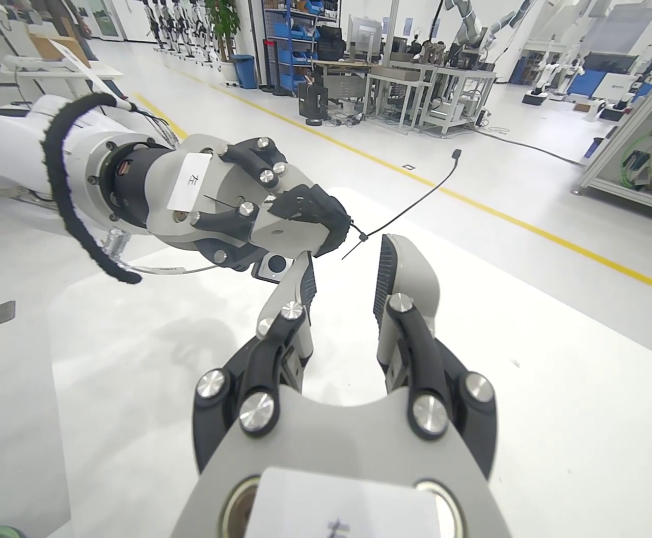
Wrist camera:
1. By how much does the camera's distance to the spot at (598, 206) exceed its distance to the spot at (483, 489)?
roughly 2.13 m
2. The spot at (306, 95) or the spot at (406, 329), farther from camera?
the spot at (306, 95)
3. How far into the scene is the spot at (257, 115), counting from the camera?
roughly 3.42 m
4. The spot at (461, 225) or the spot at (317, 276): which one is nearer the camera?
the spot at (317, 276)
